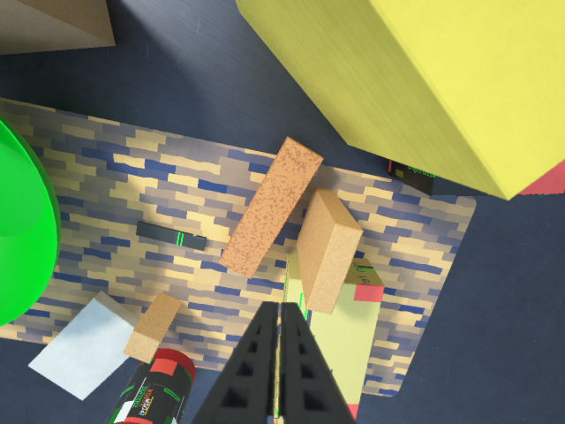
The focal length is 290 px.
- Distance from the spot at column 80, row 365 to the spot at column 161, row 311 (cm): 12.7 cm
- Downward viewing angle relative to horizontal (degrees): 73°
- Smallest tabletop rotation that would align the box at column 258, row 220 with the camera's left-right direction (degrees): 60°
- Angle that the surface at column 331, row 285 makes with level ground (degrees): 0°
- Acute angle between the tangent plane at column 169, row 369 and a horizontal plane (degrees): 90°
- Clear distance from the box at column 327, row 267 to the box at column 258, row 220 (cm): 1.1 cm
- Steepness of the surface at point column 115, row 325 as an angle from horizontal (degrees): 0°
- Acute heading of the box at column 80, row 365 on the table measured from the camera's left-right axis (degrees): 44°
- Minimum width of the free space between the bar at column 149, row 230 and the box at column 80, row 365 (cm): 7.9 cm
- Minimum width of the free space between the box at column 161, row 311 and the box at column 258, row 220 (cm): 7.6 cm
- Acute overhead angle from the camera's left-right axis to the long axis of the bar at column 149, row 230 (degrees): 15°
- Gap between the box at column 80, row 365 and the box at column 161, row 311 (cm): 1.6 cm
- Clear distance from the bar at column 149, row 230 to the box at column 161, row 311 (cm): 5.9 cm
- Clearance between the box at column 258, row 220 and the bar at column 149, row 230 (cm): 1.9 cm
